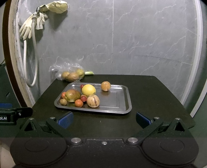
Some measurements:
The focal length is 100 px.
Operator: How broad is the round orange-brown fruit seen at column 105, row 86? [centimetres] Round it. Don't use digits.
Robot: Five centimetres
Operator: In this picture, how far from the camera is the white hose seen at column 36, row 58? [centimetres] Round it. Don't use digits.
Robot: Fifty-one centimetres
